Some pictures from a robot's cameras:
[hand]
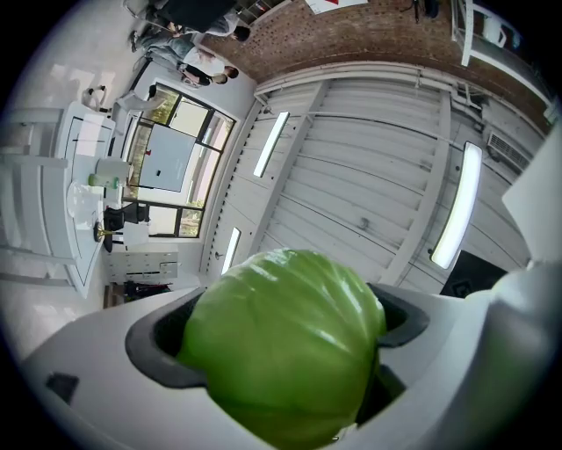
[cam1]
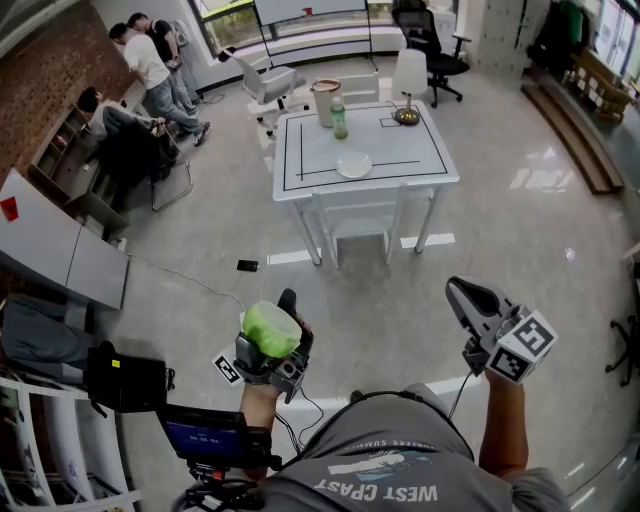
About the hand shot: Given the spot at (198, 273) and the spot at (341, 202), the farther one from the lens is the spot at (198, 273).
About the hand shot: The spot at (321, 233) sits 1.73m from the camera.
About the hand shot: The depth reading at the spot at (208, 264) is 3.86m.
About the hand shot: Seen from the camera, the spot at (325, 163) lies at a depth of 1.73m.
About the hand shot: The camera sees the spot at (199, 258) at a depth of 3.71m.
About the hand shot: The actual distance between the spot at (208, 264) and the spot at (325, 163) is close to 4.30m.
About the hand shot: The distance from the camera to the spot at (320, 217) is 1.74m.
